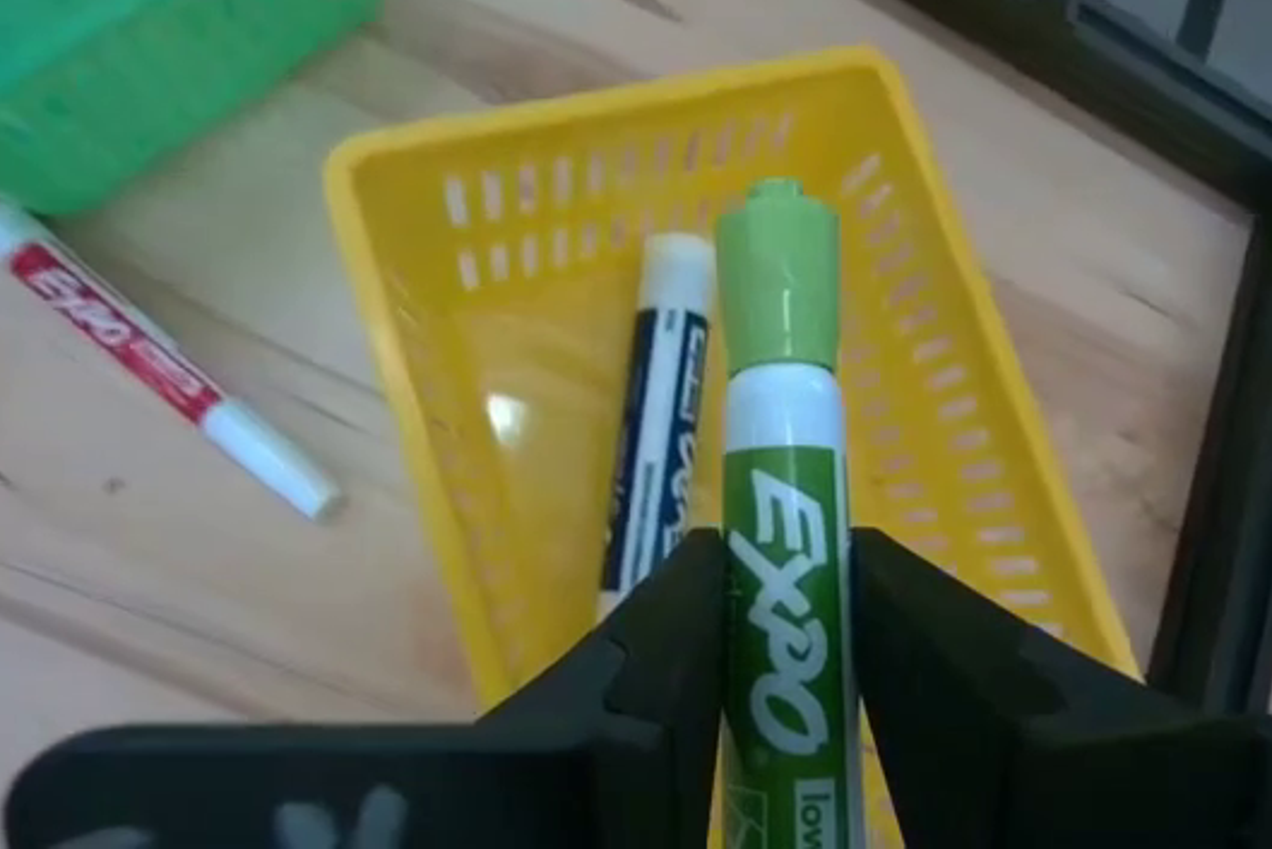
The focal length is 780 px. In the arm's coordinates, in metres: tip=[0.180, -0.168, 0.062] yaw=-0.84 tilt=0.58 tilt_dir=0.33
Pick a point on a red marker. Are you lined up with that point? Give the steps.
Red marker: pixel (133, 345)
Going straight down, the gripper lands at: (785, 553)
Gap right in the picture ≈ -0.116 m
Gap up in the picture ≈ 0.042 m
Picture right, in the arm's axes = (cos(yaw), sin(yaw)) = (cos(-0.84), sin(-0.84)) = (0.667, -0.745)
Picture up, in the arm's axes = (-sin(yaw), cos(yaw)) = (0.745, 0.667)
Move = gap right · picture right + gap up · picture up = -0.116 · (0.667, -0.745) + 0.042 · (0.745, 0.667) = (-0.046, 0.114) m
Target = tip + move = (0.180, -0.168) + (-0.046, 0.114) = (0.134, -0.054) m
Distance to move = √((-0.046)² + 0.114²) = 0.123 m
Lined up (within 0.02 m)? 0.123 ≥ 0.02, so no
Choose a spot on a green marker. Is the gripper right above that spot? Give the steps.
Green marker: pixel (780, 393)
Going straight down, the gripper lands at: (785, 553)
Gap right in the picture ≈ -0.005 m
Gap up in the picture ≈ 0.020 m
Picture right, in the arm's axes = (cos(yaw), sin(yaw)) = (cos(-0.84), sin(-0.84)) = (0.667, -0.745)
Picture up, in the arm's axes = (-sin(yaw), cos(yaw)) = (0.745, 0.667)
Move = gap right · picture right + gap up · picture up = -0.005 · (0.667, -0.745) + 0.020 · (0.745, 0.667) = (0.012, 0.017) m
Target = tip + move = (0.180, -0.168) + (0.012, 0.017) = (0.192, -0.151) m
Distance to move = √(0.012² + 0.017²) = 0.021 m
Lined up (within 0.02 m)? 0.021 ≥ 0.02, so no
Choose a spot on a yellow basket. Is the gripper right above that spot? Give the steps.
Yellow basket: pixel (972, 467)
Going straight down, the gripper lands at: (785, 553)
Gap right in the picture ≈ 0.061 m
Gap up in the picture ≈ 0.018 m
Picture right, in the arm's axes = (cos(yaw), sin(yaw)) = (cos(-0.84), sin(-0.84)) = (0.667, -0.745)
Picture up, in the arm's axes = (-sin(yaw), cos(yaw)) = (0.745, 0.667)
Move = gap right · picture right + gap up · picture up = 0.061 · (0.667, -0.745) + 0.018 · (0.745, 0.667) = (0.054, -0.033) m
Target = tip + move = (0.180, -0.168) + (0.054, -0.033) = (0.234, -0.201) m
Distance to move = √(0.054² + (-0.033)²) = 0.063 m
Lined up (within 0.02 m)? 0.063 ≥ 0.02, so no
